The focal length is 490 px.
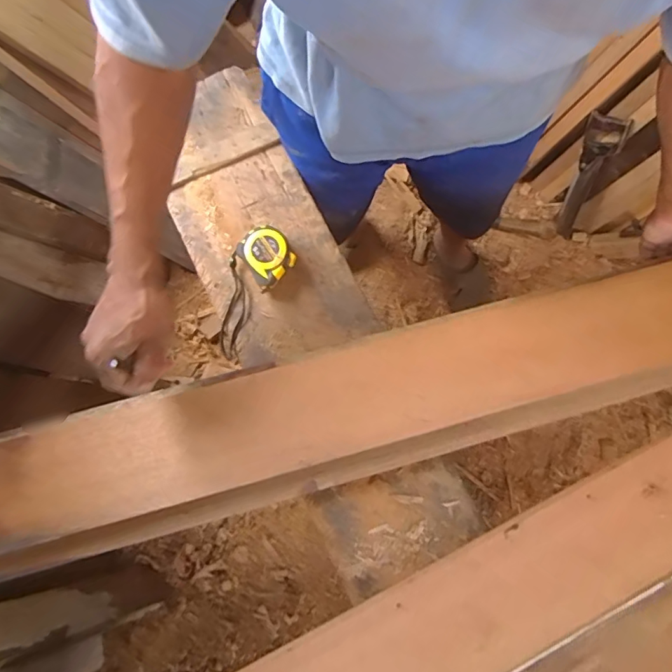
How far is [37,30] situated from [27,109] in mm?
152

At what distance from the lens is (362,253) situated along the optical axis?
129.2 cm

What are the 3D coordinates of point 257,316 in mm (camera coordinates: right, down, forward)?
(-105, -30, 659)

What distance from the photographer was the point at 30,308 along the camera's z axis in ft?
2.454

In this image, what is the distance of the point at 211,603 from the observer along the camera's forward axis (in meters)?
0.975

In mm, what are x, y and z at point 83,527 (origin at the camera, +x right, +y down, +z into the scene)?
(-277, 205, 579)

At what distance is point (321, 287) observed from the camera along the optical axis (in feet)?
2.180

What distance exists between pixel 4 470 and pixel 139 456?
0.492ft

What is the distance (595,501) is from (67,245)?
89.8 centimetres

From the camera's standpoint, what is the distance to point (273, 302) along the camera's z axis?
2.167ft

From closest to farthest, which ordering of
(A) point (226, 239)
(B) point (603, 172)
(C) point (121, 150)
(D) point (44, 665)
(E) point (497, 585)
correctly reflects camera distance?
1. (C) point (121, 150)
2. (E) point (497, 585)
3. (A) point (226, 239)
4. (D) point (44, 665)
5. (B) point (603, 172)

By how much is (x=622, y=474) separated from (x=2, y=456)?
72.7 centimetres

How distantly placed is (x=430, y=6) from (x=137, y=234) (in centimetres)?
30.7

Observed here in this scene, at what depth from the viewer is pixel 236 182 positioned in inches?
27.02

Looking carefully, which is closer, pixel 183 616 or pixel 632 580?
pixel 632 580

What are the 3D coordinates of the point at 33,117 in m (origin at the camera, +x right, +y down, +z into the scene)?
(-0.528, -0.383, 0.825)

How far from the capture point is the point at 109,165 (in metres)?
0.420

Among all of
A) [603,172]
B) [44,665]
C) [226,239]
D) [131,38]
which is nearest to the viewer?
[131,38]

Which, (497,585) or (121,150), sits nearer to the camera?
(121,150)

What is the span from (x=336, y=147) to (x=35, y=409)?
597 millimetres

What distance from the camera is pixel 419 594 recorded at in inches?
23.58

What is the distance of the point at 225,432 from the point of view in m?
0.596

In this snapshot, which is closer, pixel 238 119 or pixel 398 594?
pixel 398 594
